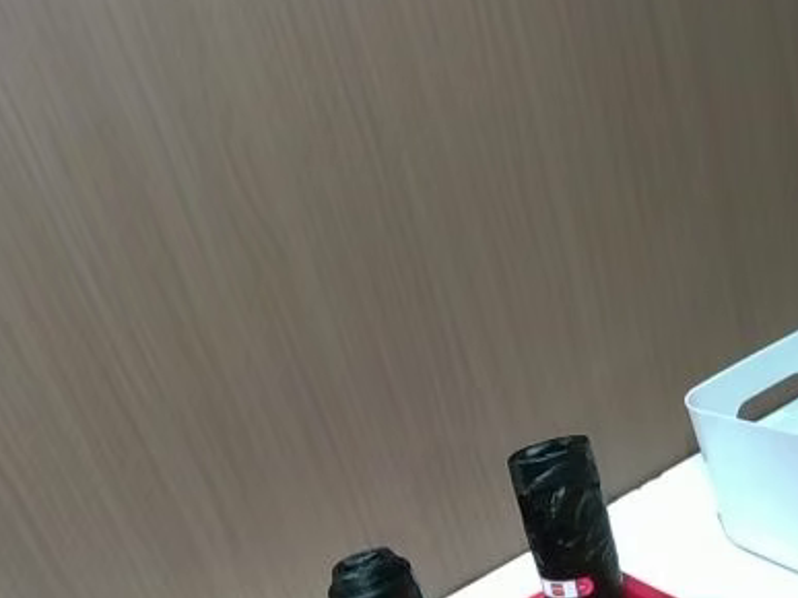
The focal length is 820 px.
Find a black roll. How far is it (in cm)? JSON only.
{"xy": [553, 473], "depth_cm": 42.5}
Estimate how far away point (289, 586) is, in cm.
58.2
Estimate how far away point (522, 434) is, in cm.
64.9
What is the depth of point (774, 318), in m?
0.750
